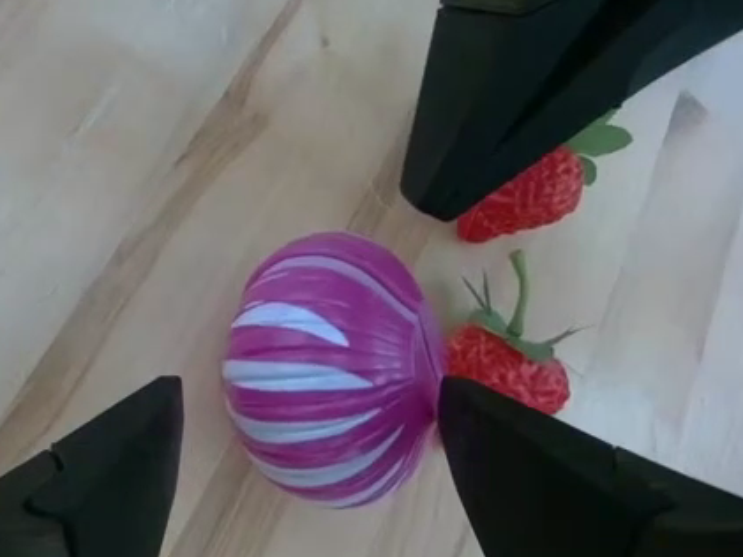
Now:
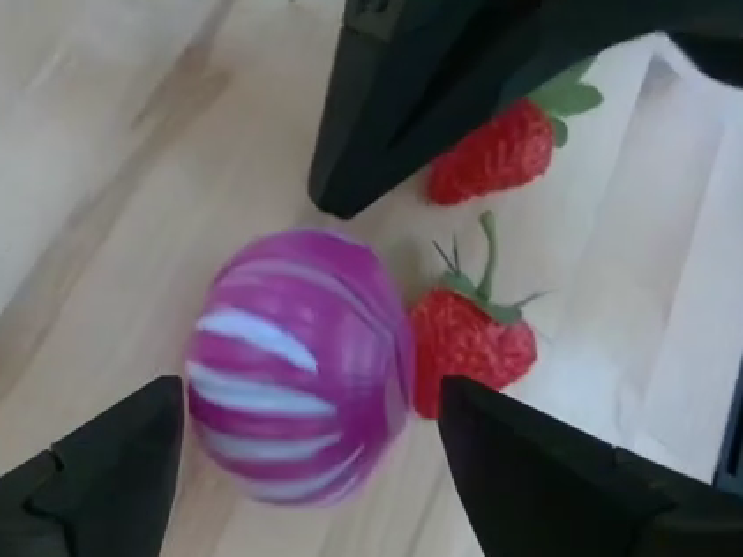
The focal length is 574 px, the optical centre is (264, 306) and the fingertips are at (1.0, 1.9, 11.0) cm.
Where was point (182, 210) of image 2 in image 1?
[220, 247]
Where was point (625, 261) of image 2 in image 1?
[657, 298]
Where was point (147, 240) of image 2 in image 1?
[186, 276]
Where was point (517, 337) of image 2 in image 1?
[550, 375]
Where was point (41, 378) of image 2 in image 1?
[84, 410]
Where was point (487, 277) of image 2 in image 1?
[518, 315]
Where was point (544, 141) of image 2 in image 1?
[574, 181]
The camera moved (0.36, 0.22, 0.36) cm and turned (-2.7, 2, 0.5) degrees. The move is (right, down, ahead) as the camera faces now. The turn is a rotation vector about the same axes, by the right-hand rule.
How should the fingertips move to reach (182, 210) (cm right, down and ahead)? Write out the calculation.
In image 1: (220, 247)
Lens distortion: small
With the camera's turn undone = (220, 247) rotated by (2.7, -2, -0.5) degrees = (199, 220)
Disparity in x = 199 − 182 = 17 px
Pixels from centre = 199 − 264 = -65 px
Depth = (focal length × move right − pixels from centre × move ahead) ÷ disparity = (574 × 0.36 − (-65) × 0.36) ÷ 17 = (206.64 − (-23.4)) ÷ 17 = 230.04 ÷ 17 = 13.5 cm
Right of the camera = (x − centre x) × depth ÷ focal length = (182 − 264) × 13.5 ÷ 574 = -1.9 cm
Down from the camera = (y − centre y) × depth ÷ focal length = (210 − 306) × 13.5 ÷ 574 = -2.3 cm
Offset = (right, down, depth) − fingertips = (-1.9, -2.3, 13.5) − (1.0, 1.9, 11.0) = (-2.9, -4.2, 2.5) cm
If I closed now, would that point be between the fingertips? no
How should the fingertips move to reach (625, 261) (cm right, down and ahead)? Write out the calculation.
In image 1: (657, 298)
Lens distortion: small
With the camera's turn undone = (657, 298) rotated by (2.7, -2, -0.5) degrees = (629, 268)
Disparity in y = 268 − 261 = 7 px, too small to triangulate
Depth by eye ≈ 20.0 cm
Right of the camera ≈ 12.8 cm
Down from the camera ≈ -1.6 cm
Offset = (right, down, depth) − fingertips = (12.8, -1.6, 20.0) − (1.0, 1.9, 11.0) = (11.8, -3.5, 9.0) cm
If I closed now, would that point be between the fingertips? no
